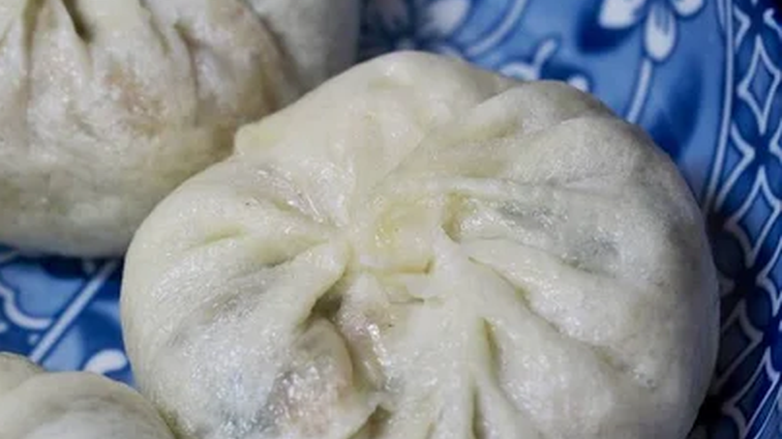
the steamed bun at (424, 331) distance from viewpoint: 0.296 metres
